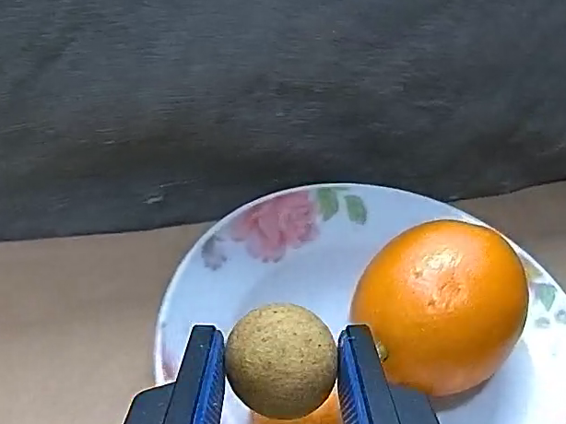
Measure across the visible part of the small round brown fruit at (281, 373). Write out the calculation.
Real span ≈ 2.5 cm
Opposite edges: (281, 303), (281, 418)
Apparent span = 418 - 303 = 115 px
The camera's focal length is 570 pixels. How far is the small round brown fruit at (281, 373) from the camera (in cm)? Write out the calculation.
Depth = focal length × real span / apparent span = 570 × 2.5 / 115 = 12.4 cm
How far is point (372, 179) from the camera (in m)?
0.292
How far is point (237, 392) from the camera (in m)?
0.119
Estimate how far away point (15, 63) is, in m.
0.179
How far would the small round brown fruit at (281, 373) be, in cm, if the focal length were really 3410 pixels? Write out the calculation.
Depth = focal length × real span / apparent span = 3410 × 2.5 / 115 = 74.1 cm
